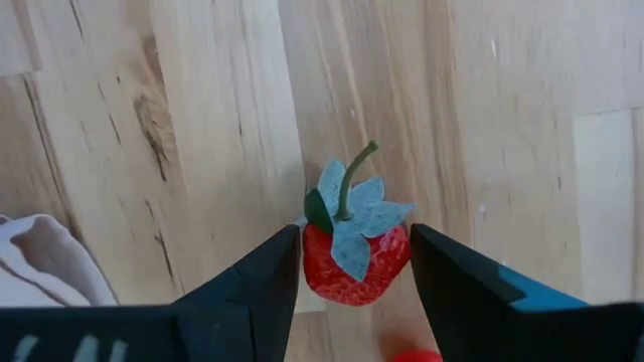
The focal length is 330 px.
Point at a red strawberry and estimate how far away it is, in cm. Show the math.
Position in the image: (356, 240)
Opposite edges: (354, 305), (360, 153)
Span in pixels = √((360 - 354)² + (305 - 153)²) = 152 px
Actual span ≈ 4.8 cm
Depth = focal length × actual span / span in pixels = 330 × 4.8 / 152 = 10.4 cm
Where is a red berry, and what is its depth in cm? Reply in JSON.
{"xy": [336, 287], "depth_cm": 9.6}
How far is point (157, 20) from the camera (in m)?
0.110
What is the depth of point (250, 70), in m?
0.109
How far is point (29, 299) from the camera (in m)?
0.110
